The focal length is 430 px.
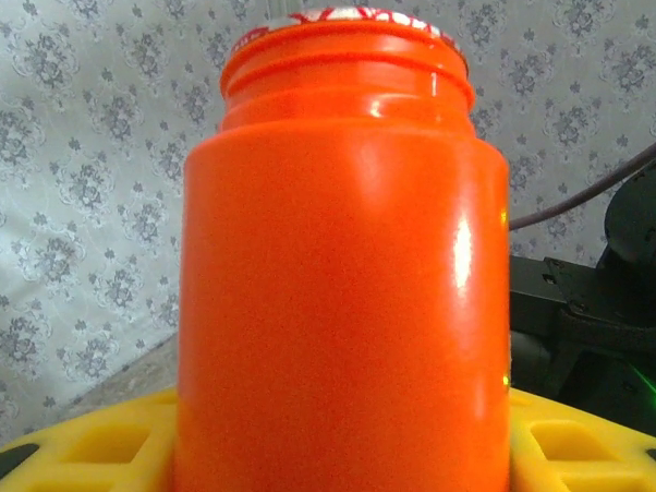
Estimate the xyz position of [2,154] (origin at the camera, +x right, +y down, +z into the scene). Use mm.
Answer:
(-314, -88, 411)

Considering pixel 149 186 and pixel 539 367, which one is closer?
pixel 539 367

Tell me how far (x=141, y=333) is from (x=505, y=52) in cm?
59.6

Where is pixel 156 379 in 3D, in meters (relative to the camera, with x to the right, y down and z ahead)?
(-0.206, 0.160, 0.515)

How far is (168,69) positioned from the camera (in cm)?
54.4

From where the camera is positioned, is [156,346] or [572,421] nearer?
[572,421]

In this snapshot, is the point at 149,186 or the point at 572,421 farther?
the point at 149,186

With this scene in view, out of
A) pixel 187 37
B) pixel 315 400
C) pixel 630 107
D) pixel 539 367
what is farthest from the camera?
pixel 187 37

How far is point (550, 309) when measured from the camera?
174mm

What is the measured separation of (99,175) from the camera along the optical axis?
49.0 cm

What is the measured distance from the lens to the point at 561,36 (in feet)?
1.66

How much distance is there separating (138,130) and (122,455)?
52.6cm

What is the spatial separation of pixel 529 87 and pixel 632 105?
11.8 cm

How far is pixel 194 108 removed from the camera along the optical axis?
584mm

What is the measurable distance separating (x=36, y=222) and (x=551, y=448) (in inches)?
20.01

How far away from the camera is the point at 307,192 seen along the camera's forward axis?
48 millimetres

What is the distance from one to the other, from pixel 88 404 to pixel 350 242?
548mm

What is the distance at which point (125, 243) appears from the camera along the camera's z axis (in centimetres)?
52.6

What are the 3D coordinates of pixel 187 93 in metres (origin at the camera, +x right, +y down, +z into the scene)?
(-0.188, -0.205, 0.573)

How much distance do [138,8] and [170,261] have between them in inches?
12.35

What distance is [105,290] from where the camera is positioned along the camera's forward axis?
512 mm

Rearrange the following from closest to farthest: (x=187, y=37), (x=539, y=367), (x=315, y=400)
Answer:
(x=315, y=400) < (x=539, y=367) < (x=187, y=37)

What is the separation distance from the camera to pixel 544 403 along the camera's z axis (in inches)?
2.87
